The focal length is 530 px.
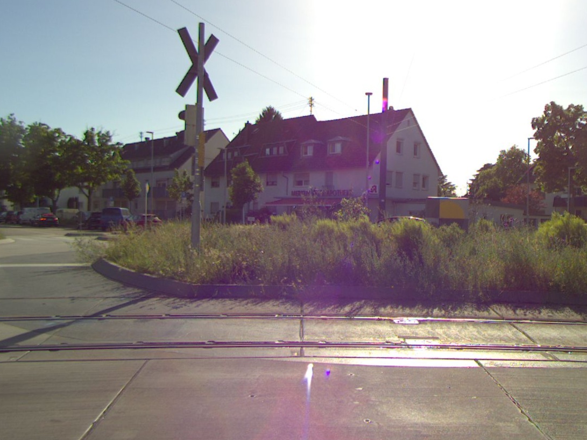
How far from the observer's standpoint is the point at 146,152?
74.1 m

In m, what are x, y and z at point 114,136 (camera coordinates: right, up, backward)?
(-20.16, 9.14, -63.49)

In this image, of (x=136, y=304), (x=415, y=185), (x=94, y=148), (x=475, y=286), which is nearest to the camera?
(x=136, y=304)

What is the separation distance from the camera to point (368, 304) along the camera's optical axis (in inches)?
306

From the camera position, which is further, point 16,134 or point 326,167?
point 16,134

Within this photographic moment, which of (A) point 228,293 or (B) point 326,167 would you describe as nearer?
(A) point 228,293

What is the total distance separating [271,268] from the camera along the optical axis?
9243mm

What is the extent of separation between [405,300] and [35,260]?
26.6ft

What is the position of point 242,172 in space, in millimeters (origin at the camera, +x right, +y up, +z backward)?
(-3652, 3361, -39962)

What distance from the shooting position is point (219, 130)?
7072cm

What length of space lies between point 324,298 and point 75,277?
4.49 m

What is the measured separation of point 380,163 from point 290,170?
15.6 meters

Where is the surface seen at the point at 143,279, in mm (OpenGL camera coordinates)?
(-2517, -978, -9429)

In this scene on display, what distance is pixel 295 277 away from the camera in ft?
29.7

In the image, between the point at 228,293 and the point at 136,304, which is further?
the point at 228,293

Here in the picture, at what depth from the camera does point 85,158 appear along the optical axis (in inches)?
2432

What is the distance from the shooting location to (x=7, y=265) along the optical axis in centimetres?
1092

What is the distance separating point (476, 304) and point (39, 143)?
68118mm

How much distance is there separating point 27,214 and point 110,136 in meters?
12.5

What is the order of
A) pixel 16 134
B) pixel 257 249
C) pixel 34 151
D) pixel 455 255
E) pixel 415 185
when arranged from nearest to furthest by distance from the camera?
pixel 455 255 < pixel 257 249 < pixel 415 185 < pixel 34 151 < pixel 16 134

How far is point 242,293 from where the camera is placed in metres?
8.52

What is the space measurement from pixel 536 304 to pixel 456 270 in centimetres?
141

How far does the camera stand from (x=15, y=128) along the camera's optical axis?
7778cm
